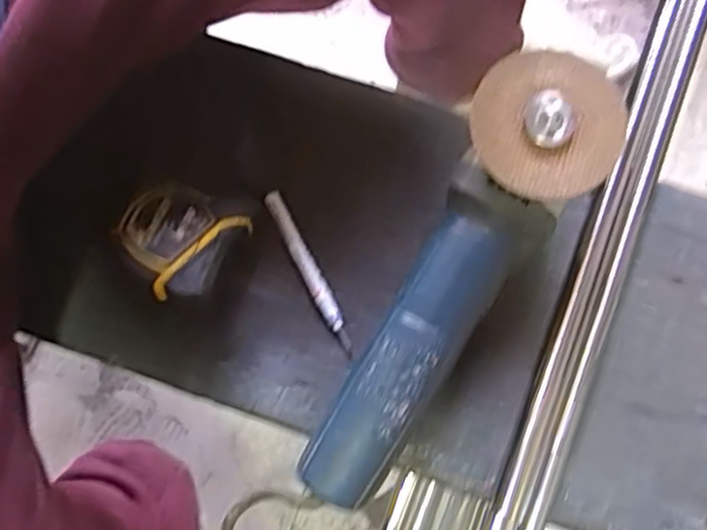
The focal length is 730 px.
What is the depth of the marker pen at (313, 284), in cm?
49.4
